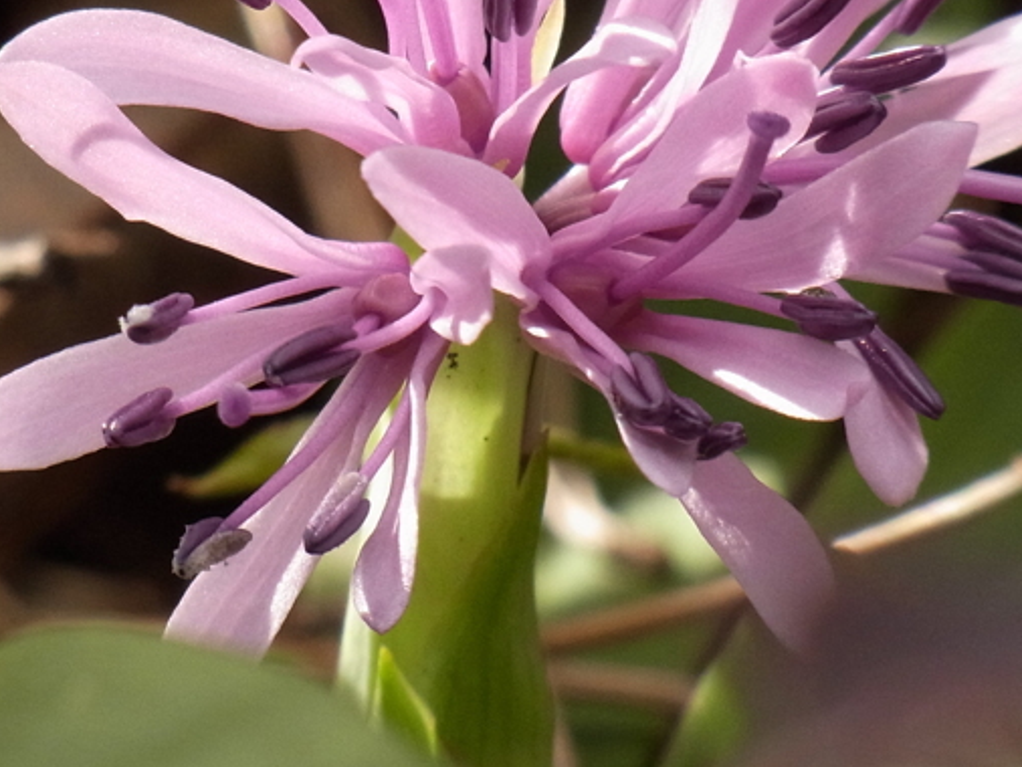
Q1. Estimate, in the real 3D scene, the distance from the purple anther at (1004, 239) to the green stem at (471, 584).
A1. around 2 centimetres

